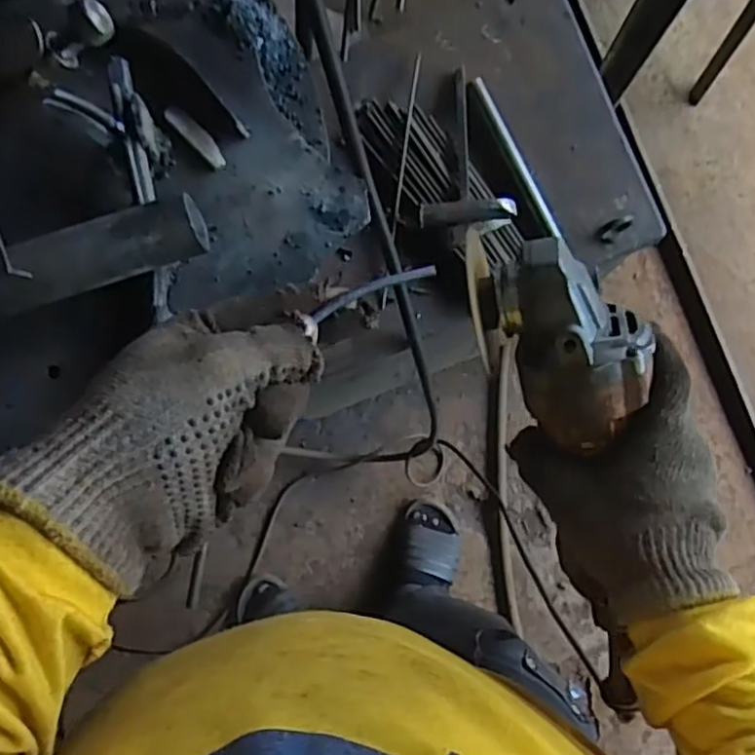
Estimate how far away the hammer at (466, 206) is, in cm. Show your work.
Opposite edges: (459, 69), (515, 215)
Physical size parallel to the image plane: about 16.2 cm
Size in the image = sqrt((515 - 459)^2 + (215 - 69)^2) = 156 px
Focal length: about 690 px
Distance from the camera = focal length * physical size / size in the image = 690 * 16.2 / 156 = 71.7 cm
